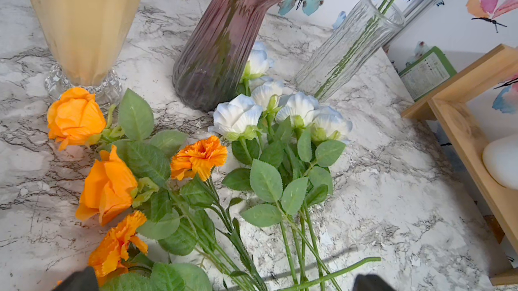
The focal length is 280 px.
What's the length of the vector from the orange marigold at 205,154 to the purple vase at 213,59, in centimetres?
Just about 12.9 cm.
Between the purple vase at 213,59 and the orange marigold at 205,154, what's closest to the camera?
The nearer one is the orange marigold.
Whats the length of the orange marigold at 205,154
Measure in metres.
0.061 m end to end.
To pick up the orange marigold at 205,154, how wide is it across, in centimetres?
Looks like 4.1 cm.
